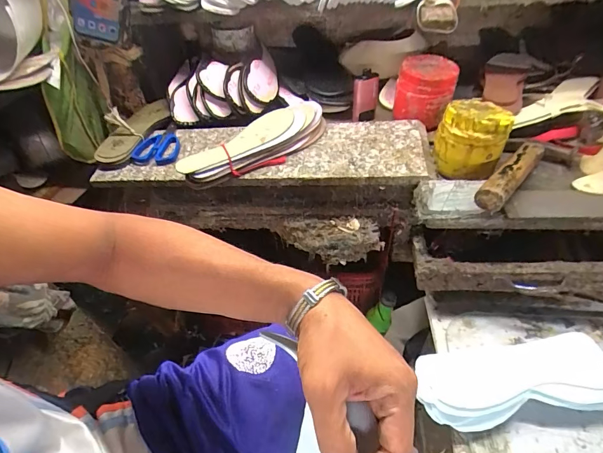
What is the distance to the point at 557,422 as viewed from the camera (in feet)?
1.550

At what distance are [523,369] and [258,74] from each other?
0.642m

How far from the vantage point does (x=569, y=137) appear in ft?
2.112

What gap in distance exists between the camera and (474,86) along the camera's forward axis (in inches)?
29.42

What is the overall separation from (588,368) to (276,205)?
0.485m

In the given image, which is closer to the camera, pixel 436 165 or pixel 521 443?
pixel 521 443

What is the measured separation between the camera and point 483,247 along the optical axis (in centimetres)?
62.4

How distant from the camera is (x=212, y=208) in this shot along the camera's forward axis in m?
0.652

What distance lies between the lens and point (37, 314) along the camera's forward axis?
0.589 m

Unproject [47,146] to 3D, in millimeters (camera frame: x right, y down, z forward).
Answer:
(-566, -177, 780)

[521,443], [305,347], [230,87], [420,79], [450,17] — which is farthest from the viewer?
[230,87]

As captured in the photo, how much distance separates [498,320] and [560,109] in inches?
14.42

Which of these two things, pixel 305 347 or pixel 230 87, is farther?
pixel 230 87

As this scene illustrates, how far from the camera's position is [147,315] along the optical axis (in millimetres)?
1064

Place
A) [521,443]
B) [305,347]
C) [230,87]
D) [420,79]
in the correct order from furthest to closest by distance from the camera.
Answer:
[230,87] → [420,79] → [521,443] → [305,347]

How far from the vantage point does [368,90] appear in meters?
0.669

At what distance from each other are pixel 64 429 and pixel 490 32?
1.174m

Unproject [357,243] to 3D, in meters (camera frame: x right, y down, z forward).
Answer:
(0.089, 0.027, 0.594)

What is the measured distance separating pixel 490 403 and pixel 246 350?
307 millimetres

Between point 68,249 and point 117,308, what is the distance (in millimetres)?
880

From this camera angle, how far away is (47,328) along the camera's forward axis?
665 mm

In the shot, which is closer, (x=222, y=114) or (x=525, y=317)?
(x=525, y=317)

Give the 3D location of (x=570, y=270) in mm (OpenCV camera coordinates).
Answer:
(374, 61, 525)
